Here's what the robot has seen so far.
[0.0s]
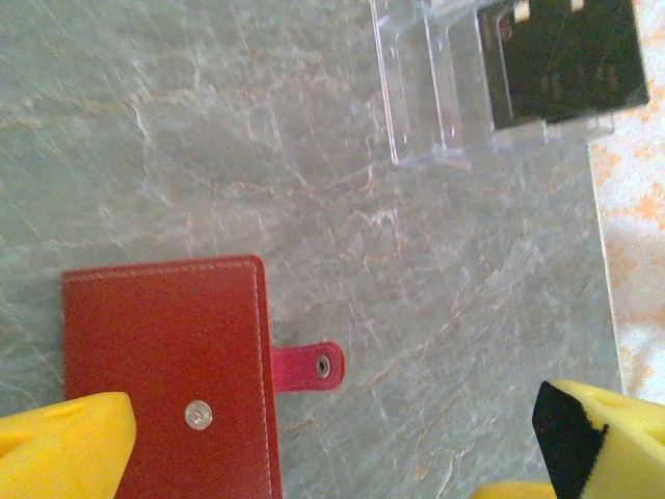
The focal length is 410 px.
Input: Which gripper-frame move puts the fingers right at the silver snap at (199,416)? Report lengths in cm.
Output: left 4.4 cm, down 3.6 cm and forward 2.7 cm
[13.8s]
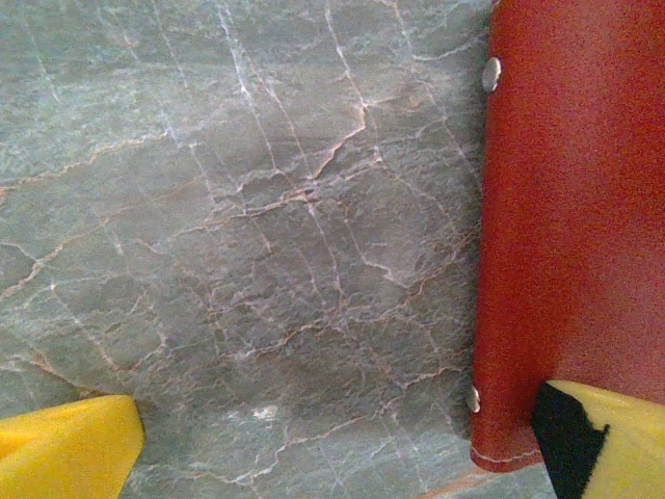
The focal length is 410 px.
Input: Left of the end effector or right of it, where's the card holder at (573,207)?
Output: right
